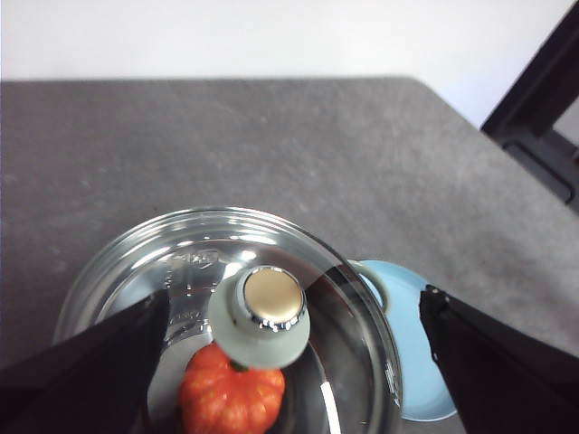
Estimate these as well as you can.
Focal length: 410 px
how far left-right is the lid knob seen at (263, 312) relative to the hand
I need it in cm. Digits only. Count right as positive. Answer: -2.0
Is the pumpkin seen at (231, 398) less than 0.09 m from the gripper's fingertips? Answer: no
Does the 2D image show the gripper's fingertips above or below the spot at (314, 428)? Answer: above
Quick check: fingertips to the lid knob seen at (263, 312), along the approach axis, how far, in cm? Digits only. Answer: 9.9
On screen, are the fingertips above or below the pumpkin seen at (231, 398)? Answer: above
